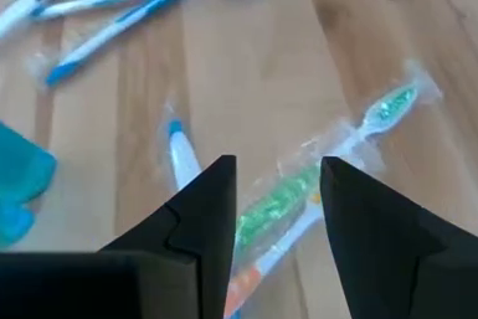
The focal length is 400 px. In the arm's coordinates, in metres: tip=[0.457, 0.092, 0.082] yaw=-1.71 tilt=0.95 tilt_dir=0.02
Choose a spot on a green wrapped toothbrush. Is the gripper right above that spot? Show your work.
Green wrapped toothbrush: pixel (272, 204)
Where the gripper would land: (306, 250)
Error right in the picture ~ -0.015 m
Error up in the picture ~ 0.022 m
Picture right, in the arm's axes = (cos(yaw), sin(yaw)) = (cos(-1.71), sin(-1.71)) = (-0.139, -0.990)
Picture up, in the arm's axes = (-sin(yaw), cos(yaw)) = (0.990, -0.139)
Move = error right * picture right + error up * picture up = -0.015 * (-0.139, -0.990) + 0.022 * (0.990, -0.139) = (0.024, 0.012) m
New position = tip + move = (0.457, 0.092) + (0.024, 0.012) = (0.481, 0.104) m
Length of the move = sqrt(0.024**2 + 0.012**2) = 0.027 m
Lined up (within 0.02 m)? 0.027 >= 0.02, so no
